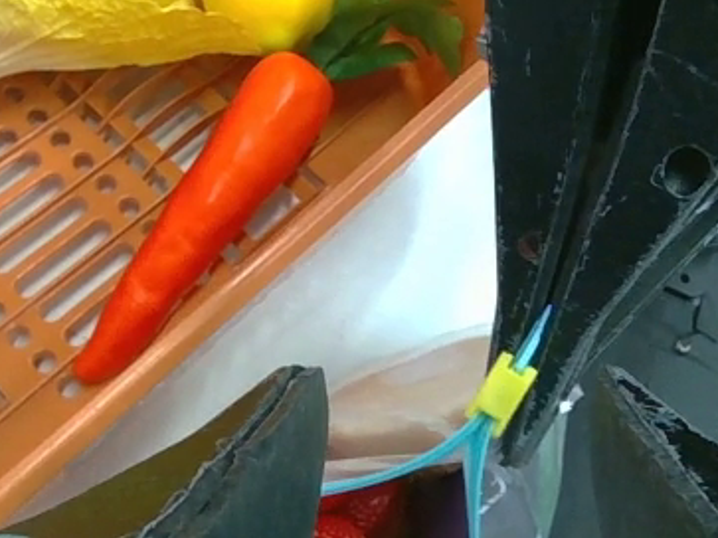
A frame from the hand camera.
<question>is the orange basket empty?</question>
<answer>No, there's a carrot and other produce in it.</answer>
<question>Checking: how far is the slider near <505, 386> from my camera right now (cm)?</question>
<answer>Around 15.9 cm.</answer>
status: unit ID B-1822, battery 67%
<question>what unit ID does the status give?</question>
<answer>The unit ID is B-1822.</answer>
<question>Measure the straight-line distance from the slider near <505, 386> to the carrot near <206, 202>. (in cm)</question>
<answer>About 25.8 cm, straight-line.</answer>
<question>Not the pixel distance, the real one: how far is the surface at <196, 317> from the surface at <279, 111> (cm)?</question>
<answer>Straight line: 15.8 cm.</answer>
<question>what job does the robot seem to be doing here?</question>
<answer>It seems to be opening or closing a clear zip bag.</answer>
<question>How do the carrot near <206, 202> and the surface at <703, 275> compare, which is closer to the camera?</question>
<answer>The carrot near <206, 202> sits closer.</answer>
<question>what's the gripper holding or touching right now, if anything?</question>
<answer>the blue zip strip, by the yellow slider</answer>
